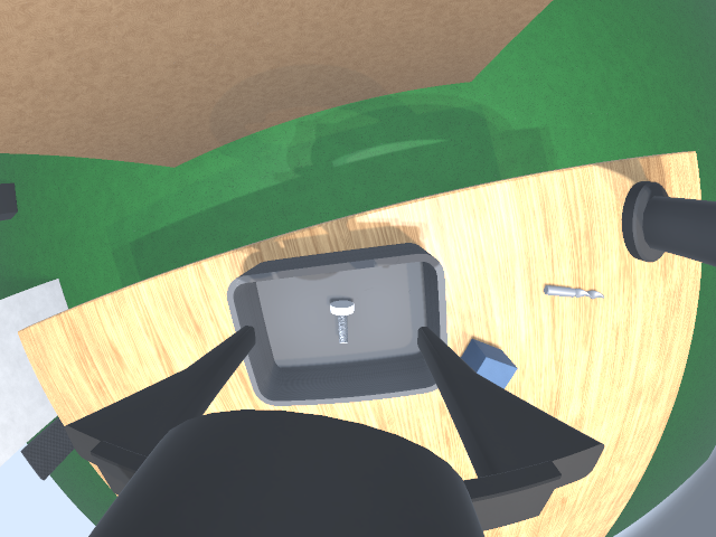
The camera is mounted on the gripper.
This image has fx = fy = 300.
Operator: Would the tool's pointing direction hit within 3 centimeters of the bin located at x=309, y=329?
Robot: No
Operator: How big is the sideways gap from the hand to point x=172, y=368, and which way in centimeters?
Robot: 18.9 centimeters to the left
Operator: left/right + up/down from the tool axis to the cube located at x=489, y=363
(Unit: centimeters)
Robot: 12.0 centimeters to the right, 6.0 centimeters down
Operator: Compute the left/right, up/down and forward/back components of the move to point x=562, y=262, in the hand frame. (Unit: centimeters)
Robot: 20.6 centimeters to the right, 1.9 centimeters up, 10.8 centimeters forward
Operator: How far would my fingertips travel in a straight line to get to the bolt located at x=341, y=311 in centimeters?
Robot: Around 9.3 centimeters
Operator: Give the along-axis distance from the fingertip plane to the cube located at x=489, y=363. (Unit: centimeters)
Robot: Around 7.6 centimeters
